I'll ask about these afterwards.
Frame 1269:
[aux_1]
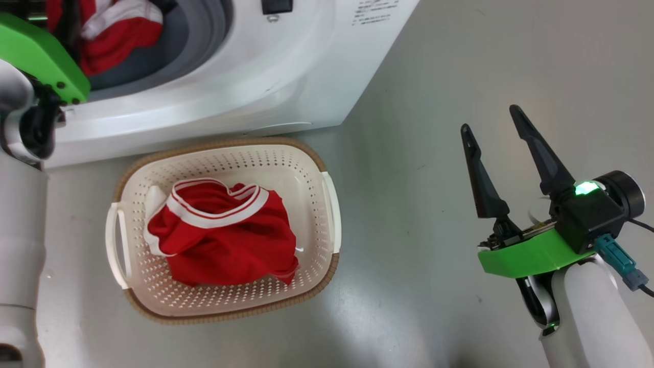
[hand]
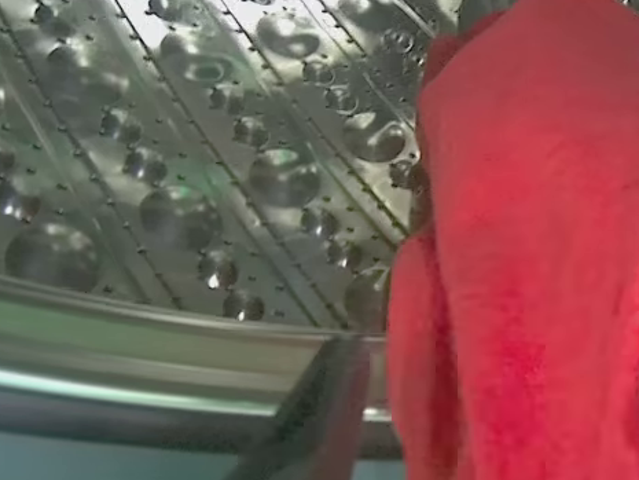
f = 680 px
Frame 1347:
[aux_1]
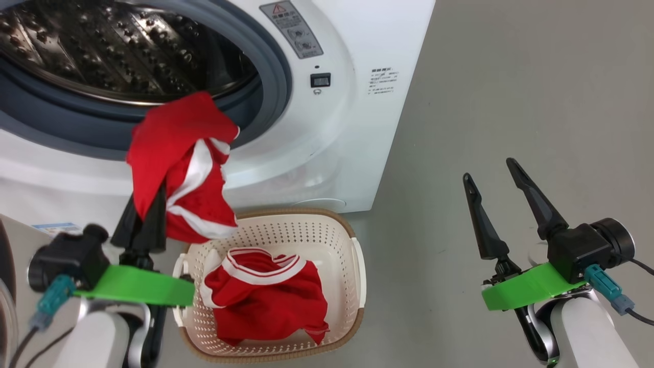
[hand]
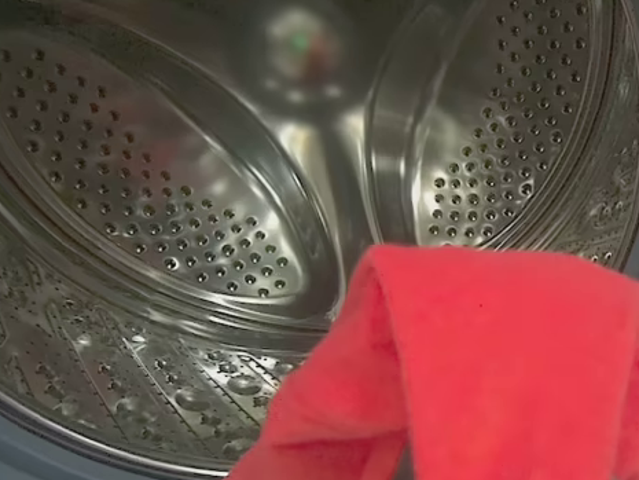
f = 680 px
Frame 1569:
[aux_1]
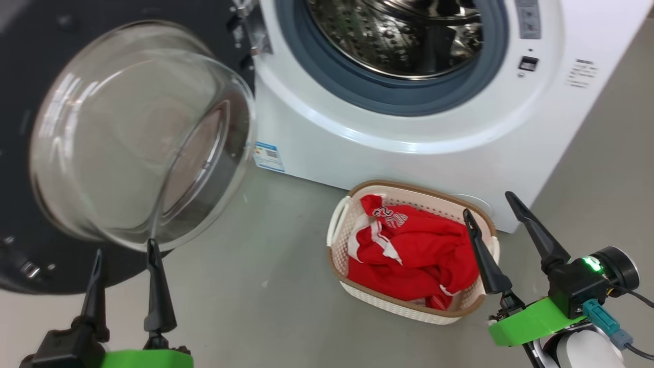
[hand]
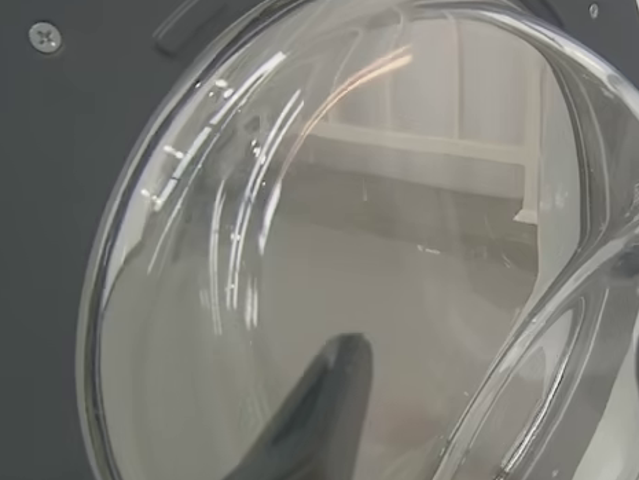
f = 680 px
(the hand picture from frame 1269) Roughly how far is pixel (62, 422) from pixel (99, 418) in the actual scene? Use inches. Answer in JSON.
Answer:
{"result_in": 0.3}
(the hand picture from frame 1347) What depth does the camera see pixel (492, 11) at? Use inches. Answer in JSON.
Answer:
{"result_in": 18.4}
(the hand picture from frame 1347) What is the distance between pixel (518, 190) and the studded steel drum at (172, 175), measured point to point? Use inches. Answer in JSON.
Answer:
{"result_in": 10.4}
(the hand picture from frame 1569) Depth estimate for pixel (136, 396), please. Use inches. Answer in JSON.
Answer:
{"result_in": 8.3}
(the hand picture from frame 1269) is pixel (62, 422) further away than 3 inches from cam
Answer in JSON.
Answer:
{"result": true}
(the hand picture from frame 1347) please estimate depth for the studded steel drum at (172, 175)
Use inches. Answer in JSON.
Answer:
{"result_in": 21.4}
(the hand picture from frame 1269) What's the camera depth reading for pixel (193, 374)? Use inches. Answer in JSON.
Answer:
{"result_in": 6.8}
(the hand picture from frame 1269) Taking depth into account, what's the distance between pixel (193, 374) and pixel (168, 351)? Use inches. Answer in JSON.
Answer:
{"result_in": 0.4}
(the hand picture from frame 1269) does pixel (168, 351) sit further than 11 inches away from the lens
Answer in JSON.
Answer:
{"result": false}
